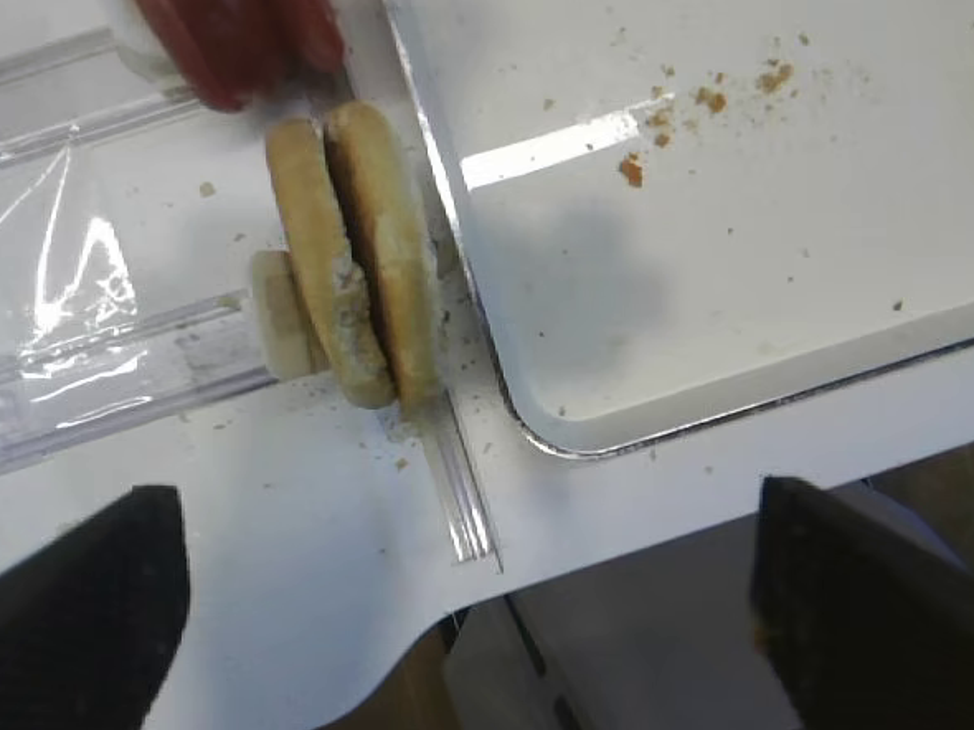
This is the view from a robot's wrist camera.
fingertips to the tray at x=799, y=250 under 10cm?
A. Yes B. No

B

